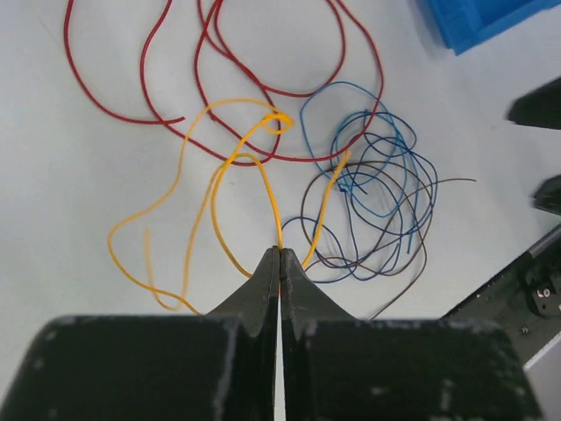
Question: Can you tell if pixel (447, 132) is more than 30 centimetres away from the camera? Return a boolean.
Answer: true

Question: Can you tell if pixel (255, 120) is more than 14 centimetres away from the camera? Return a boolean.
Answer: true

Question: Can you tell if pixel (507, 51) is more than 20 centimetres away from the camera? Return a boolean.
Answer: true

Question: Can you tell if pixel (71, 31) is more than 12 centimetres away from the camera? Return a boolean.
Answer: true

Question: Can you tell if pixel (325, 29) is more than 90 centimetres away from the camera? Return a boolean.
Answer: false

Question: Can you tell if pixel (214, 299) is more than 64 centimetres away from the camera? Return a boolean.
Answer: false

